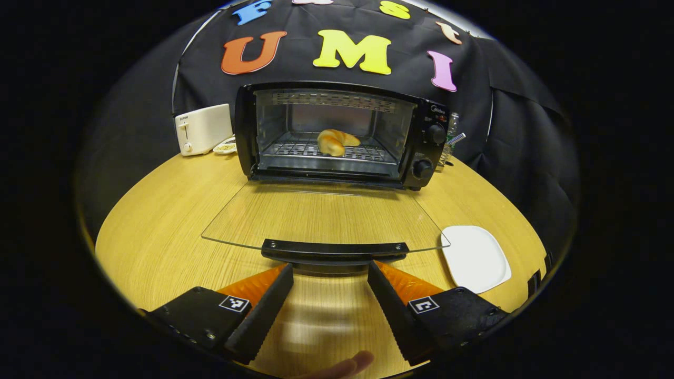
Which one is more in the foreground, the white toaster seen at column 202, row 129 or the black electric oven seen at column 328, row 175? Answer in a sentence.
Looking at the white toaster seen at column 202, row 129 and the black electric oven seen at column 328, row 175, the camera sits closer to the black electric oven.

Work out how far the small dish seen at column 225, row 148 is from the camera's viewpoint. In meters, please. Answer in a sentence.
The small dish seen at column 225, row 148 has a depth from the camera of 0.37 meters.

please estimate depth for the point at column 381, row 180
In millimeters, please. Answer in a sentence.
The point at column 381, row 180 lies at roughly 270 millimeters from the camera.

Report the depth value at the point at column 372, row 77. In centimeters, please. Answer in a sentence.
Seen from the camera, the point at column 372, row 77 lies at a depth of 50 centimeters.

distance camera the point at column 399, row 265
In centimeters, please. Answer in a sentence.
From where the picture was taken, the point at column 399, row 265 is about 16 centimeters away.

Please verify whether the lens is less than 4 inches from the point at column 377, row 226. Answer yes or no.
no

